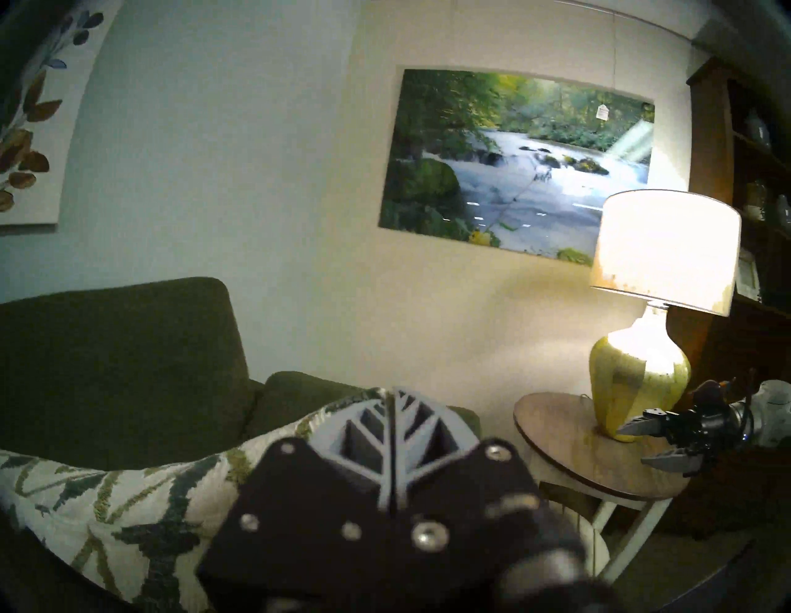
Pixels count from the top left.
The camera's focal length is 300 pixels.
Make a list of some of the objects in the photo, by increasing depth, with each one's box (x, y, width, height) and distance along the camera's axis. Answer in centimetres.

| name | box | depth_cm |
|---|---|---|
| yellow table lamp | [590, 190, 151, 252] | 65.5 |
| leaf canvas painting | [379, 69, 275, 196] | 127.1 |

